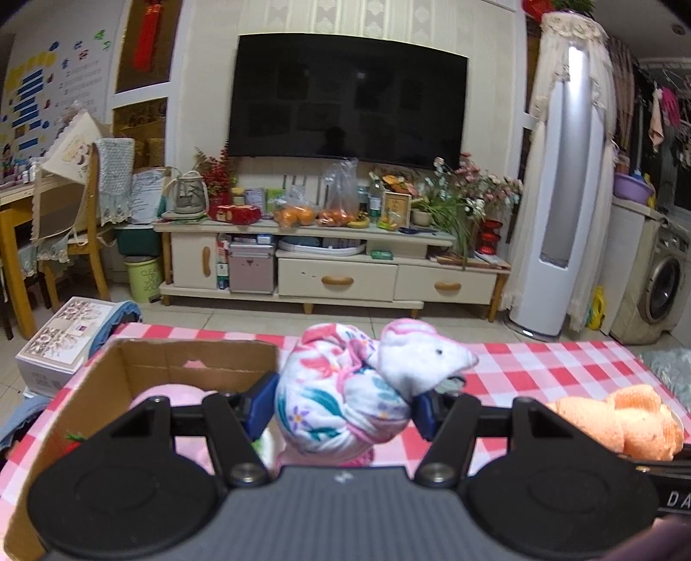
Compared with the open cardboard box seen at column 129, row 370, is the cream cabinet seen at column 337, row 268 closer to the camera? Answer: No.
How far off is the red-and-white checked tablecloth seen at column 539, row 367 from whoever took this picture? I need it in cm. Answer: 49.7 cm.
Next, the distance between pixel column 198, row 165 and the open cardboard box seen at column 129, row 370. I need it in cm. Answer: 139.9 cm.
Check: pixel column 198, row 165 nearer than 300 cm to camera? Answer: Yes.
